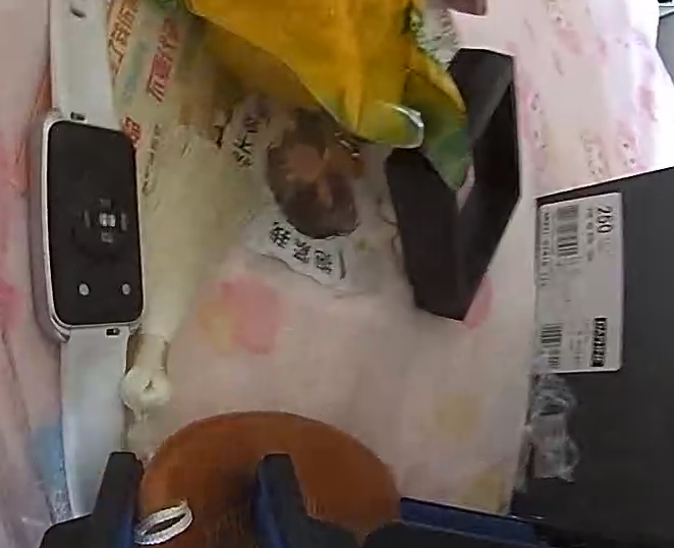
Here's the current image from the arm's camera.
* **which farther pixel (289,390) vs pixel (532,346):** Pixel (532,346).
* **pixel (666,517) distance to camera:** 8.7 in.
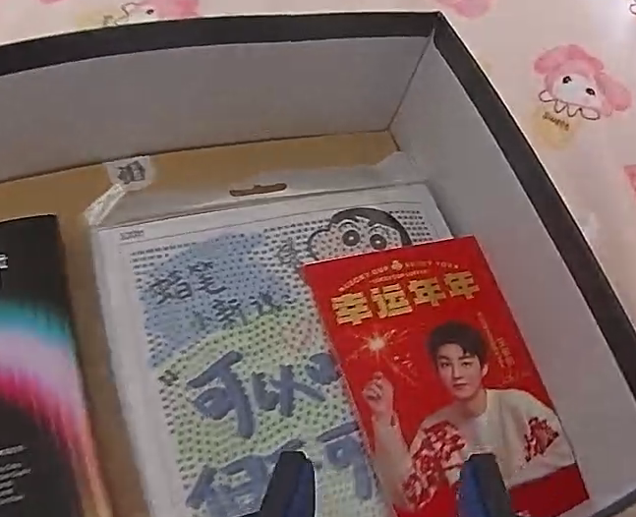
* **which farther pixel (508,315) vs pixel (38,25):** Pixel (38,25).
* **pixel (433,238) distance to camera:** 11.3 in.
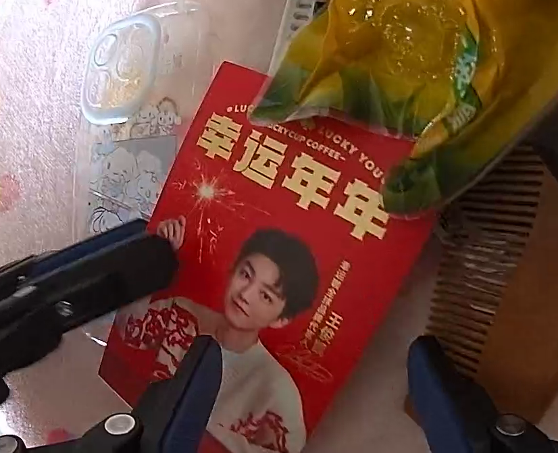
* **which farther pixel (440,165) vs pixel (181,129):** Pixel (181,129).
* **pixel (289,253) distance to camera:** 4.8 in.
